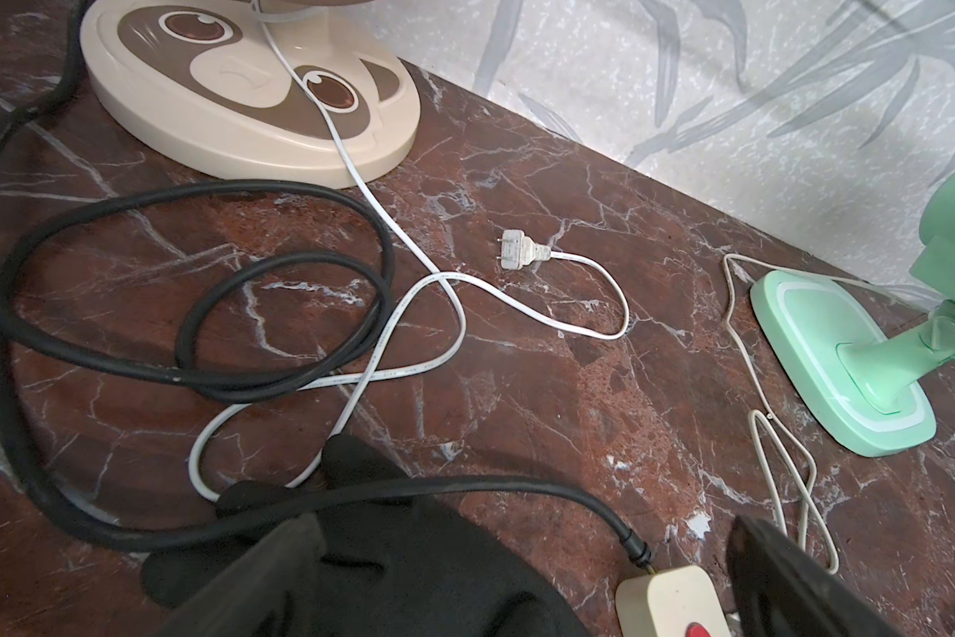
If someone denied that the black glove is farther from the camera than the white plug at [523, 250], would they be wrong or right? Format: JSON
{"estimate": "right"}
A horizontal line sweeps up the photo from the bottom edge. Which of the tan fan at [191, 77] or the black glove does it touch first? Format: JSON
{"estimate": "the black glove"}
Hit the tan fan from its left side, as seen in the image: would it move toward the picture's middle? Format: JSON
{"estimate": "yes"}
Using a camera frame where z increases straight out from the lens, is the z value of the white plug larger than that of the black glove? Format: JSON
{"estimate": "yes"}
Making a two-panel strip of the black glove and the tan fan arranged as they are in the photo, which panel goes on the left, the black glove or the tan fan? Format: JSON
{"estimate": "the tan fan"}
